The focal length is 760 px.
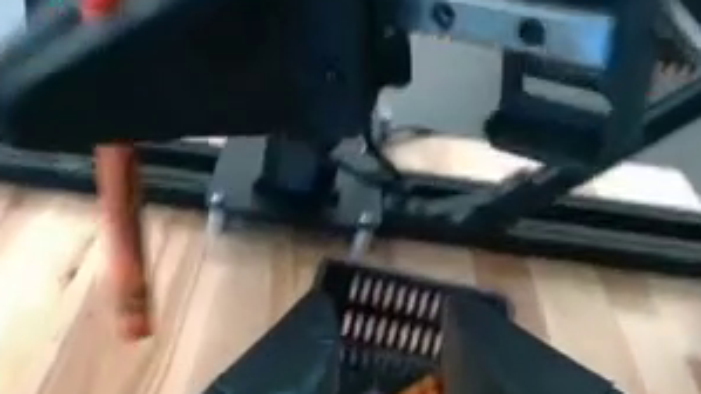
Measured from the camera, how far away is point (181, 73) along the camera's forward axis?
0.16 m

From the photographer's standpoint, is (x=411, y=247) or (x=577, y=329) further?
(x=411, y=247)

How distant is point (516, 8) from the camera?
0.16m

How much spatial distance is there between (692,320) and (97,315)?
0.40 m

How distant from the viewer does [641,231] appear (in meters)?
0.60

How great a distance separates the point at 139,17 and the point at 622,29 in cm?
9.4

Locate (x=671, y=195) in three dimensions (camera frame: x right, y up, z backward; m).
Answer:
(0.281, 0.001, -0.673)

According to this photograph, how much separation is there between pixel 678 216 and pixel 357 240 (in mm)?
268

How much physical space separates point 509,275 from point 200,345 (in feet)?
0.76

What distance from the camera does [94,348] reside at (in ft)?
1.41

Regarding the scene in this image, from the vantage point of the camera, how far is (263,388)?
7.4 cm

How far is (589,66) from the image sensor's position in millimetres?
151

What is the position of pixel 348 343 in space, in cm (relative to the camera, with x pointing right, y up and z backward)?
(-0.2, -8.8, -45.7)

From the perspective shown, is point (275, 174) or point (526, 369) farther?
point (275, 174)

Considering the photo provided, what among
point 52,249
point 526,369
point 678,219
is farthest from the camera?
point 678,219

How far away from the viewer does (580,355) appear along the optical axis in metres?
0.49

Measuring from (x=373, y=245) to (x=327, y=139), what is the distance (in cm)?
37.3

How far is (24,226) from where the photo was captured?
51.6cm

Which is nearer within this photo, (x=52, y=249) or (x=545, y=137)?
(x=545, y=137)

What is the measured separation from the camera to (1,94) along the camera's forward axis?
140mm

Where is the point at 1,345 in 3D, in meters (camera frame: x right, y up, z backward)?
(-0.197, -0.084, -0.419)

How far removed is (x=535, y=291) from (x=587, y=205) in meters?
0.11

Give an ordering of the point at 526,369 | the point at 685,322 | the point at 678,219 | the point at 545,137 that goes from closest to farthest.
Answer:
the point at 526,369 < the point at 545,137 < the point at 685,322 < the point at 678,219
